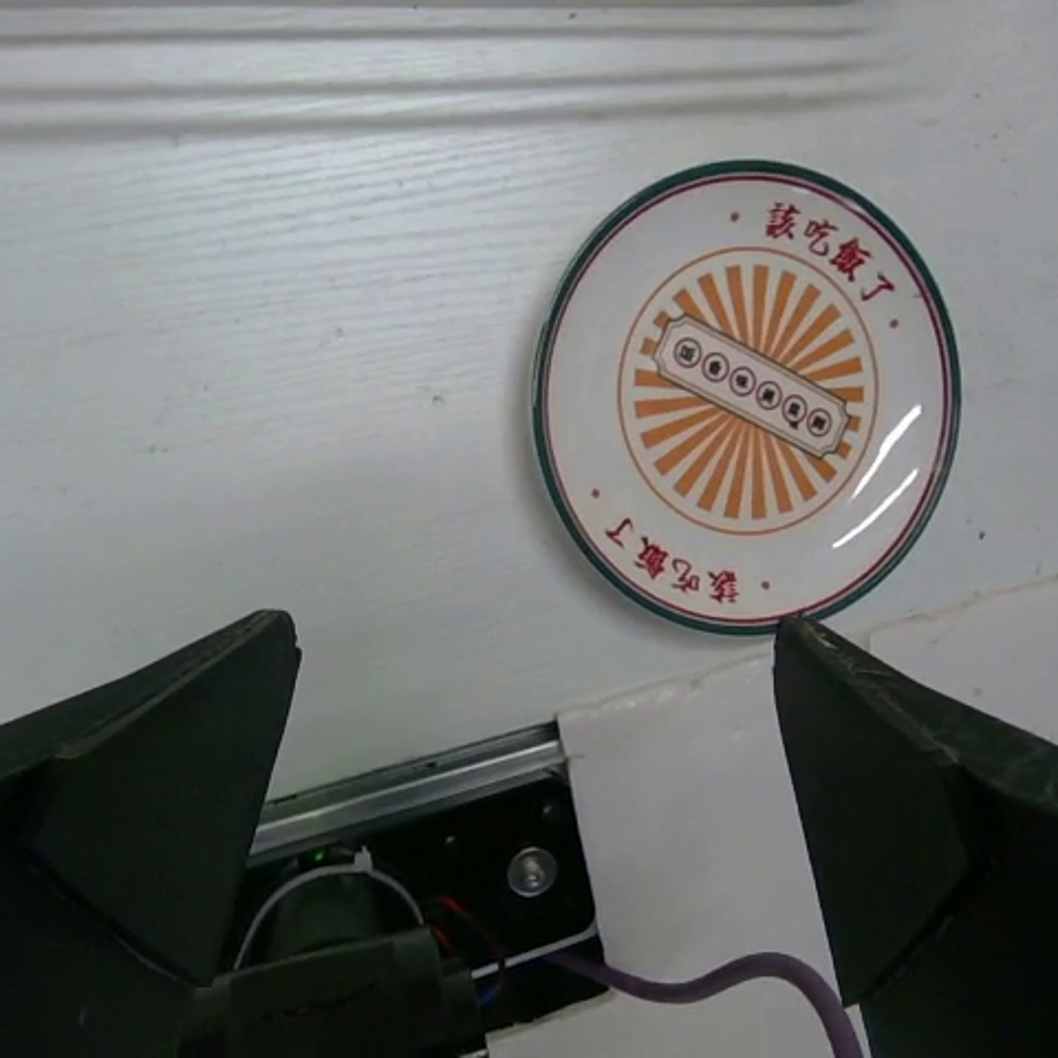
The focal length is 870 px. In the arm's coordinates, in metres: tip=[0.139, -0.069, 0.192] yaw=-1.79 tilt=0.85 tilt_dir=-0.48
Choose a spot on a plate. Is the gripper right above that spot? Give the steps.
Plate: pixel (746, 373)
Where the gripper would land: (410, 546)
Gap right in the image ≈ 0.133 m
Gap up in the image ≈ 0.068 m
Image right, in the arm's axes = (cos(yaw), sin(yaw)) = (cos(-1.79), sin(-1.79)) = (-0.217, -0.976)
Image up, in the arm's axes = (-sin(yaw), cos(yaw)) = (0.976, -0.217)
Move = gap right × image right + gap up × image up = 0.133 × (-0.217, -0.976) + 0.068 × (0.976, -0.217) = (0.038, -0.145) m
New position = tip + move = (0.139, -0.069) + (0.038, -0.145) = (0.177, -0.214) m
Distance to move = √(0.038² + (-0.145)²) = 0.150 m
Lined up (within 0.02 m)? 0.150 ≥ 0.02, so no
